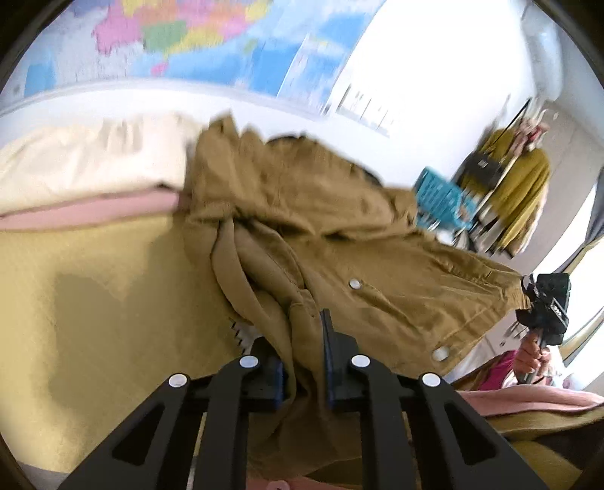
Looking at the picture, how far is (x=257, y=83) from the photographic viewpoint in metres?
0.398

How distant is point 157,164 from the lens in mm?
245

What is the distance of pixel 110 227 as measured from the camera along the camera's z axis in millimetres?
210

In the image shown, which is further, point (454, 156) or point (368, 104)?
point (454, 156)

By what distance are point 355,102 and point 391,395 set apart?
0.668 meters

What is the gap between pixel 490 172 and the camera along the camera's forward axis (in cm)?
80.5

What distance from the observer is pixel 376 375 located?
0.065 meters

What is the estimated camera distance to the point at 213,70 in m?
0.332

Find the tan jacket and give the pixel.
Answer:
[339, 234]

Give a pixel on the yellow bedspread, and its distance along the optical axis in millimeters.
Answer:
(113,301), 161 millimeters

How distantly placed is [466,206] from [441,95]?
521 mm

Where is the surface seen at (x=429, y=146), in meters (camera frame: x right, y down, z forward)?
(0.522, -0.450, 0.780)

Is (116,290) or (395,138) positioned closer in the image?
(116,290)

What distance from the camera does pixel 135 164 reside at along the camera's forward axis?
216 mm

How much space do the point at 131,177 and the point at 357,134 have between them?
607mm

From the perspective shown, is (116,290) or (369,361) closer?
(369,361)

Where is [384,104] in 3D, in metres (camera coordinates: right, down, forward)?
(0.247, -0.455, 0.560)

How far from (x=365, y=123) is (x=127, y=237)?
0.658 m

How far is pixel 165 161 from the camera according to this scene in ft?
0.839
